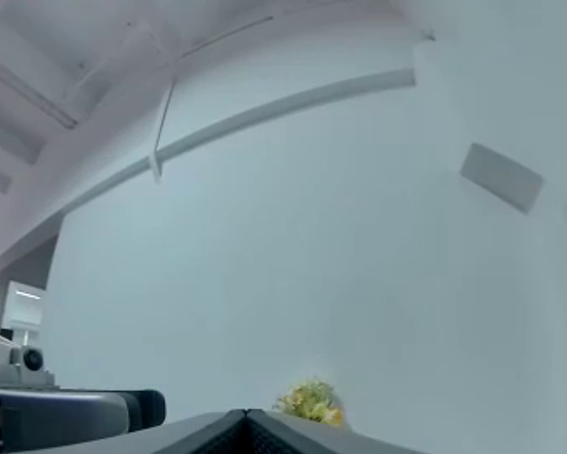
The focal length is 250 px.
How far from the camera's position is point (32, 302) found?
3360mm

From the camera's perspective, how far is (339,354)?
0.594m

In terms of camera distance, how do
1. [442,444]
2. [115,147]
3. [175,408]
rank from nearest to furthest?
[442,444] < [175,408] < [115,147]

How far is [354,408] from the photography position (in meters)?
0.519

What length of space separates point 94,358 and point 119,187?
957 mm

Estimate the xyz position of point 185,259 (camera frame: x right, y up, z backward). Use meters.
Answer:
(-0.367, -0.116, -0.894)

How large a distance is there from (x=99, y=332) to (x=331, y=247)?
1.047m

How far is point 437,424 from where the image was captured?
44.5cm

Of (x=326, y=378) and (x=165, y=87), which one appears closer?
(x=326, y=378)

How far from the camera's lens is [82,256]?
116.2 centimetres

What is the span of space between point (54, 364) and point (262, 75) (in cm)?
187.6

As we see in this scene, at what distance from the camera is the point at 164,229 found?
1.007 meters

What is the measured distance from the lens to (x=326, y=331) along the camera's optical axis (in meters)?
0.633

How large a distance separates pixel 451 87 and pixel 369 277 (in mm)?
657

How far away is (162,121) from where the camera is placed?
1.338 m

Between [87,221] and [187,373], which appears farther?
[87,221]

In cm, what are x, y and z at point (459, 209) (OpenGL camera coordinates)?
(51.4, 6.8, -68.4)

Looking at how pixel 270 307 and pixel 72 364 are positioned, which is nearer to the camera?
pixel 270 307

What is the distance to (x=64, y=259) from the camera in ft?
4.027

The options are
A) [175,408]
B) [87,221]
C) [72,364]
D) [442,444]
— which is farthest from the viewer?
[87,221]

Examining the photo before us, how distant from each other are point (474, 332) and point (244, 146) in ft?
3.407

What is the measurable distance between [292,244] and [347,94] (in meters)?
0.704

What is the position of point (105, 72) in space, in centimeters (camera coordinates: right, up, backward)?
(-160.6, 156.0, -194.0)
